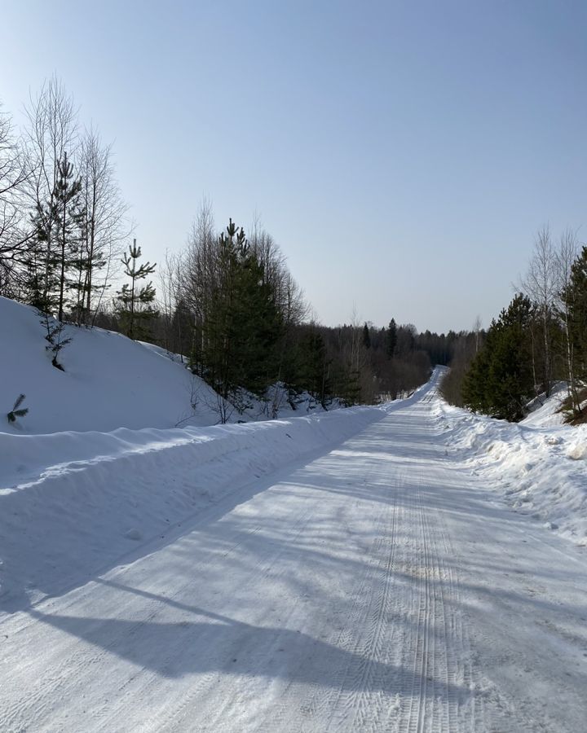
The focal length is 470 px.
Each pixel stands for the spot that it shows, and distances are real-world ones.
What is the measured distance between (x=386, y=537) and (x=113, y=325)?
45.8 metres

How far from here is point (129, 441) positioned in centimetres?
844

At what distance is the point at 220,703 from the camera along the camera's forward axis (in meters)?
2.44

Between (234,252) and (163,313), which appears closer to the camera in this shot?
(234,252)

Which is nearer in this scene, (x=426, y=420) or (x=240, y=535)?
(x=240, y=535)

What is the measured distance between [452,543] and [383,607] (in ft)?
6.43

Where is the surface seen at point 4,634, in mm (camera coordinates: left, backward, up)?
(1956, -3203, -1812)

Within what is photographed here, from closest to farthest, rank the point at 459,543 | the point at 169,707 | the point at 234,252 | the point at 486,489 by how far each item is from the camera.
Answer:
1. the point at 169,707
2. the point at 459,543
3. the point at 486,489
4. the point at 234,252

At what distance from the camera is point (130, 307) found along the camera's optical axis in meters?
31.4

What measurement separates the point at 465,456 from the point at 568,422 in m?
14.1

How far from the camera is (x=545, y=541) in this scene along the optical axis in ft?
17.9

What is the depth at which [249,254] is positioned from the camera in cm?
2930

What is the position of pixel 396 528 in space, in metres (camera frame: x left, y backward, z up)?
(-1.25, -5.73, -1.97)

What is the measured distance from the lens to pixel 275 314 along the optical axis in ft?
104

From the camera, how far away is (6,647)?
9.91ft

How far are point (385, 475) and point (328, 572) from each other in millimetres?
5437

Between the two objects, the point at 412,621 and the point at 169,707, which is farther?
the point at 412,621

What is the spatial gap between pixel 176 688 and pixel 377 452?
1137 cm

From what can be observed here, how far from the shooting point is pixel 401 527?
581 centimetres

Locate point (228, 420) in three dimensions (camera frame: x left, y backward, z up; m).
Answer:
(3.24, -23.64, -2.71)

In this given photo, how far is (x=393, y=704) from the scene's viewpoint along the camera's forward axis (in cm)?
247

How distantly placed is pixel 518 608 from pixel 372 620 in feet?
3.89

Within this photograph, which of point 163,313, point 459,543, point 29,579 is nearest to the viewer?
point 29,579
